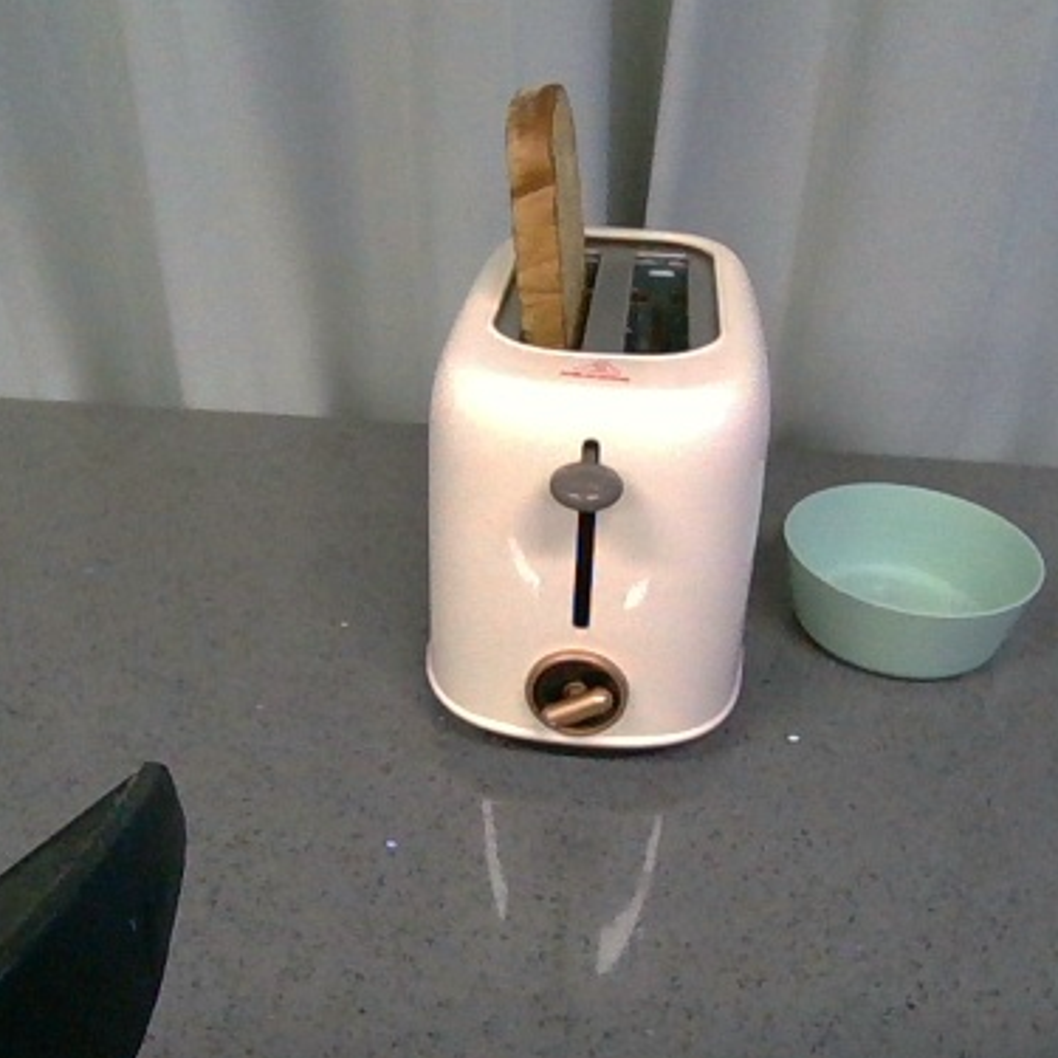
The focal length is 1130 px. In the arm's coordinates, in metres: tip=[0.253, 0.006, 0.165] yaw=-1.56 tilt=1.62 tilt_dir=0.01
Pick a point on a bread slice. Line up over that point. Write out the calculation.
Bread slice: pixel (543, 252)
Going straight down, the gripper lands: below the image
Offset right in the image ≈ 0.002 m
Offset up in the image ≈ 0.355 m
Image right, in the arm's axes = (cos(yaw), sin(yaw)) = (cos(-1.56), sin(-1.56)) = (0.011, -1.000)
Image up, in the arm's axes = (-sin(yaw), cos(yaw)) = (1.000, 0.011)
Move = offset right × image right + offset up × image up = 0.002 × (0.011, -1.000) + 0.355 × (1.000, 0.011) = (0.355, 0.002) m
Target = tip + move = (0.253, 0.006) + (0.355, 0.002) = (0.608, 0.008) m
Distance to move = √(0.355² + 0.002²) = 0.355 m
Lined up before the move (within 0.02 m)? 0.355 ≥ 0.02, so no
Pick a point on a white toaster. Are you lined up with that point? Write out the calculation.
White toaster: pixel (599, 531)
Going straight down, the gripper lands: below the image
Offset right in the image ≈ 0.023 m
Offset up in the image ≈ 0.276 m
Image right, in the arm's axes = (cos(yaw), sin(yaw)) = (cos(-1.56), sin(-1.56)) = (0.011, -1.000)
Image up, in the arm's axes = (-sin(yaw), cos(yaw)) = (1.000, 0.011)
Move = offset right × image right + offset up × image up = 0.023 × (0.011, -1.000) + 0.276 × (1.000, 0.011) = (0.276, -0.020) m
Target = tip + move = (0.253, 0.006) + (0.276, -0.020) = (0.529, -0.014) m
Distance to move = √(0.276² + (-0.020)²) = 0.277 m
Lined up (within 0.02 m)? 0.277 ≥ 0.02, so no
